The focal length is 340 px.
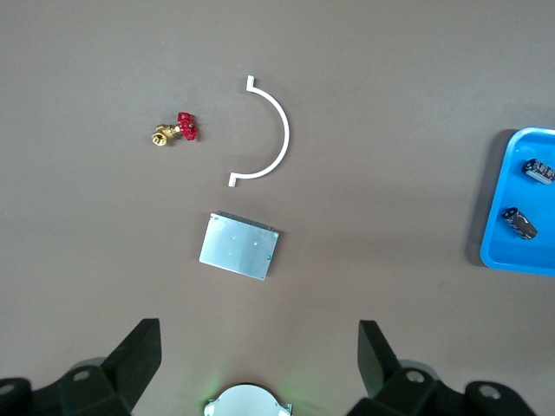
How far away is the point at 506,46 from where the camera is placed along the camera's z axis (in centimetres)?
57.5

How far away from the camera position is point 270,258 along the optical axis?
0.63m

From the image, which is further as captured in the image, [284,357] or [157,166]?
[284,357]

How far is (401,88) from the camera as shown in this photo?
23.43 inches

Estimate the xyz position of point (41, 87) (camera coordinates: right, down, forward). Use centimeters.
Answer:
(-43.8, -22.9, 61.1)

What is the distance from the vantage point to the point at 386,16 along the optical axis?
1.871 feet

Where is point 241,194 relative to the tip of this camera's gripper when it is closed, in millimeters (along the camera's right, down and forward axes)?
(-64, -95, 479)

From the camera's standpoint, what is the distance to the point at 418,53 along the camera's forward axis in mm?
582

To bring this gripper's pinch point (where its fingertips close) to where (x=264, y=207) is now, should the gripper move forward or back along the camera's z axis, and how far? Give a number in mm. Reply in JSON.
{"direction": "forward", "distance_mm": 483}

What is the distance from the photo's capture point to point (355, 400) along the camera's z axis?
2.416 ft

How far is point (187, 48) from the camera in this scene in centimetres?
59.0

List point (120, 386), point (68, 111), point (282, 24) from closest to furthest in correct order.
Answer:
point (120, 386) < point (282, 24) < point (68, 111)

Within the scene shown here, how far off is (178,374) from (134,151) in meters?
0.49

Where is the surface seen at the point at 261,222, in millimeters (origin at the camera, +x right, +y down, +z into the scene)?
(-36, 20, 654)

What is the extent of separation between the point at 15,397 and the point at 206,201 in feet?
1.85

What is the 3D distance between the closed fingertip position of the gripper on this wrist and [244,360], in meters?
0.62

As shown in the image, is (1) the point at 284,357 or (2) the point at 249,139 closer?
(2) the point at 249,139

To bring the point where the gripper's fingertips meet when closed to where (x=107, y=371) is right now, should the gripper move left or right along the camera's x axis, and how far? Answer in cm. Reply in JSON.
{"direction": "left", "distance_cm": 4.8}

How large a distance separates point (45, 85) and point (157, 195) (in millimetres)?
280

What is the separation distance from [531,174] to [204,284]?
0.65 meters

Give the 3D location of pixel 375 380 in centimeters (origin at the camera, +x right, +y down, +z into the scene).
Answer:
(3.5, 6.2, 12.3)

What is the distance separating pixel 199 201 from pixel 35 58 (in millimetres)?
387

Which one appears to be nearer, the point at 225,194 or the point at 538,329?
the point at 225,194

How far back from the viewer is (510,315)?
0.68 metres

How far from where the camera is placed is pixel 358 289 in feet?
2.23

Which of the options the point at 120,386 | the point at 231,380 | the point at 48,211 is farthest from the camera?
the point at 231,380

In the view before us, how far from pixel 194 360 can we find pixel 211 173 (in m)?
0.41
